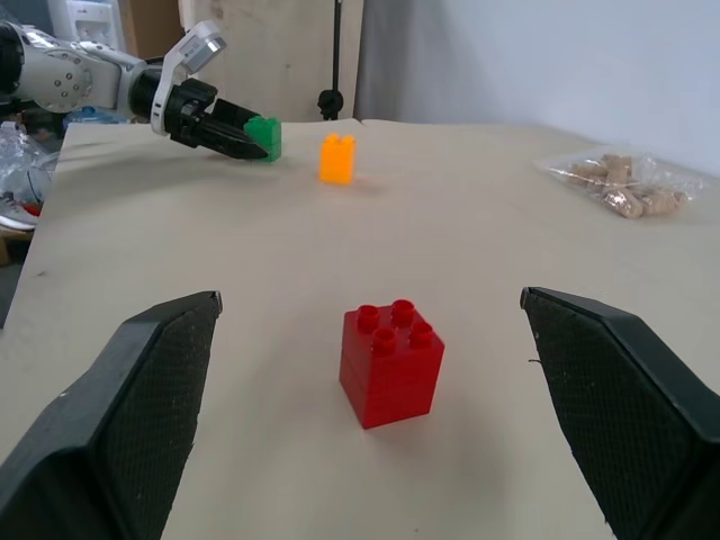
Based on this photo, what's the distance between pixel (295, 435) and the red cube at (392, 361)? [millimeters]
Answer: Straight line: 49 mm.
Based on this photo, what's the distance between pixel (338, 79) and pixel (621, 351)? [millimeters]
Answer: Straight line: 1132 mm.
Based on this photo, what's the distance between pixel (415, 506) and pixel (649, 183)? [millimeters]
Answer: Straight line: 481 mm.
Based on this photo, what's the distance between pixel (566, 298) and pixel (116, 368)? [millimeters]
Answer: Straight line: 82 mm.
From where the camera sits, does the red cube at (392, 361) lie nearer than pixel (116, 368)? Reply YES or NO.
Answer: NO
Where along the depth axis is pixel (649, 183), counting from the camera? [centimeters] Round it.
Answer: Its depth is about 48 cm.
